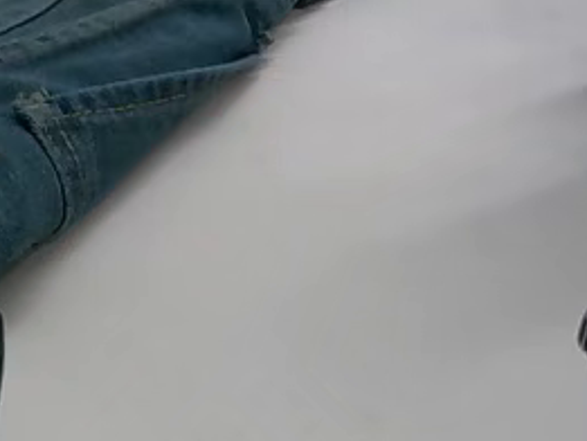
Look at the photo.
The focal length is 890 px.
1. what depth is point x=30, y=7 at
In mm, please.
about 339 millimetres
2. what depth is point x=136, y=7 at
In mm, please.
about 333 millimetres
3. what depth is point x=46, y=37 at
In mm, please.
about 304 millimetres
